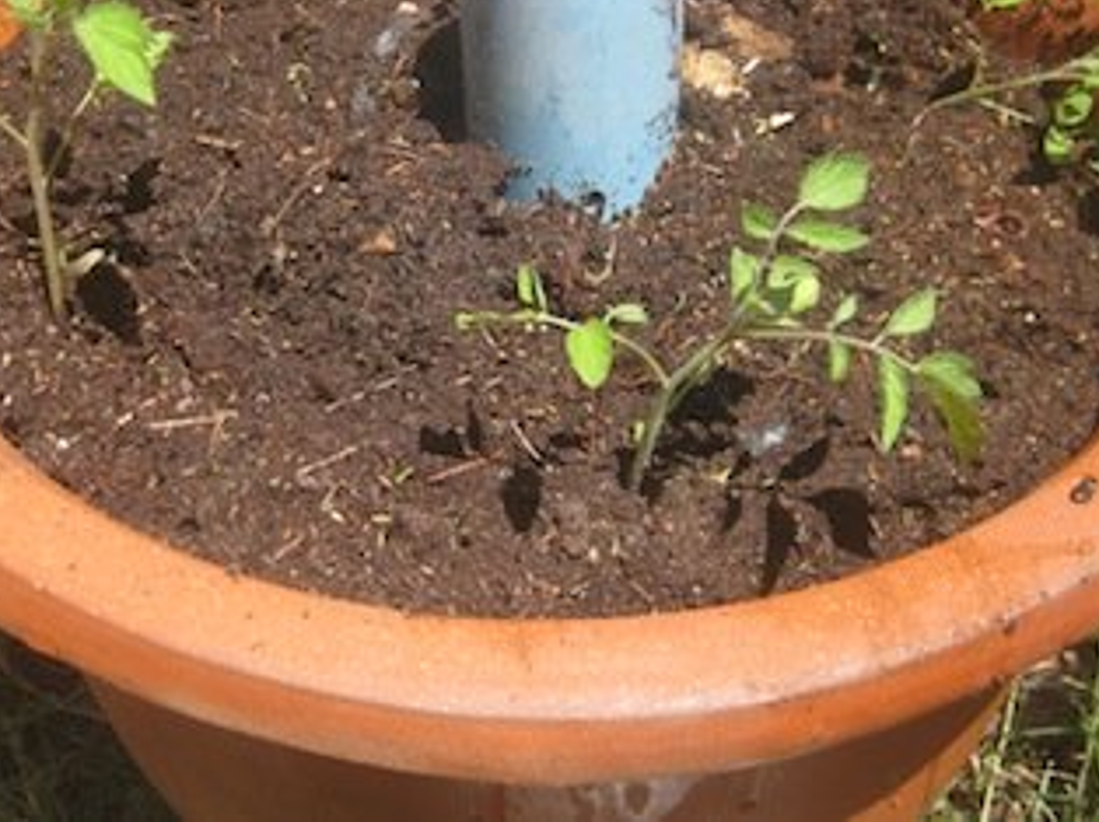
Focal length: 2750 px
Let me know the depth of the vertical watering tube located at 572,19.
Maybe 0.962 m.
From this vantage point, how far off is the green leaf located at 120,47?
I'd say 0.892 m.
How far is the leaf with serrated edge located at 957,400 from where the picture was taken?
Maybe 0.852 m.
Please report the distance between the lens and the point at 89,323.
It's 0.992 m away.
I'm wondering how far the small green plant located at 771,320 is from the vertical watering tube located at 572,19.
About 0.135 m.
How far apart are the plant stem located at 43,180 and the green leaf located at 120,47 in real space, point to point?
Best guess: 0.102 m.
